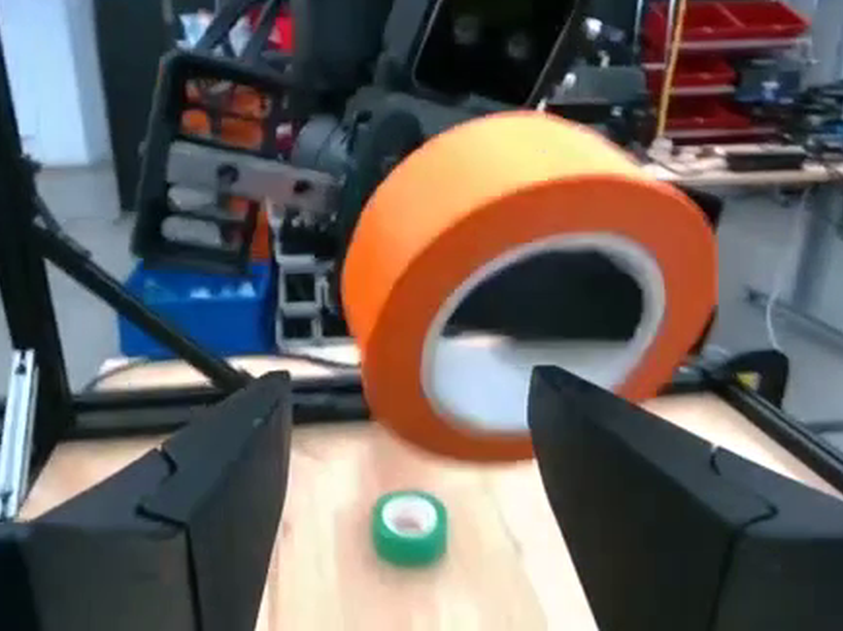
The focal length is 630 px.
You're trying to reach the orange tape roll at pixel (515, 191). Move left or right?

From what I can see, right.

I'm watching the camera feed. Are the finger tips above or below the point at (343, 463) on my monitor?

The finger tips appear above the point at (343, 463) in the camera image.

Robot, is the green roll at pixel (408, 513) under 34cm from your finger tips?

no

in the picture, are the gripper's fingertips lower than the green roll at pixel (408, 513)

No.

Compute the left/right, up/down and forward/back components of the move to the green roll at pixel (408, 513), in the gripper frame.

It's 3.7cm to the right, 29.3cm down and 31.4cm forward in the gripper's frame.

